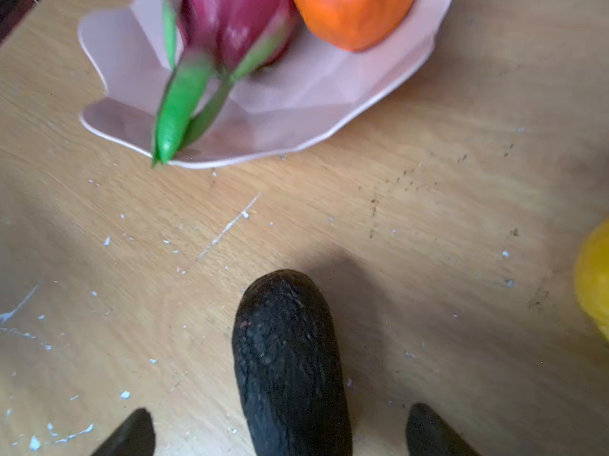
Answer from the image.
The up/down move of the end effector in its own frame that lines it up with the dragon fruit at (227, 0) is 121 mm up.
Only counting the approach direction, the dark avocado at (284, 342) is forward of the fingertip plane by 41 mm.
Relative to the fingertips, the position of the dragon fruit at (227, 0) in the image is higher.
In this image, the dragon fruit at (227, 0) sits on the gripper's left.
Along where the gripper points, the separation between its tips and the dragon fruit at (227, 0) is 152 mm.
